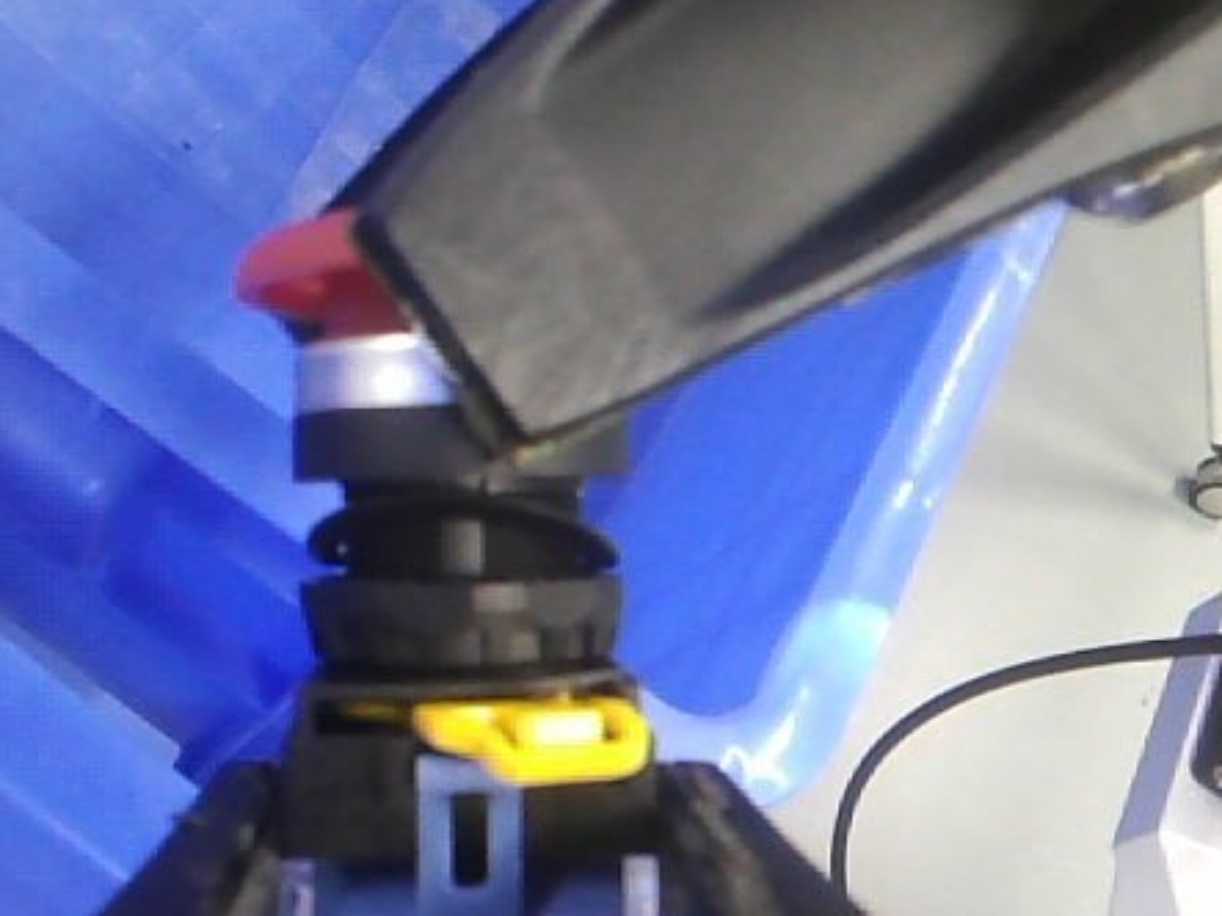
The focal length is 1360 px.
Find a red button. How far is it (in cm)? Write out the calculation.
Location: (310, 263)
Edges: (281, 226), (337, 337)
Size in the image = sqrt((337 - 281)^2 + (337 - 226)^2) = 124 px
Real size: about 1.0 cm
Distance = focal length * real size / size in the image = 1360 * 1.0 / 124 = 11.0 cm
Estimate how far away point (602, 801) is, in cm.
11.8
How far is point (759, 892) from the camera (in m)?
0.099
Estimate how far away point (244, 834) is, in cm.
11.0
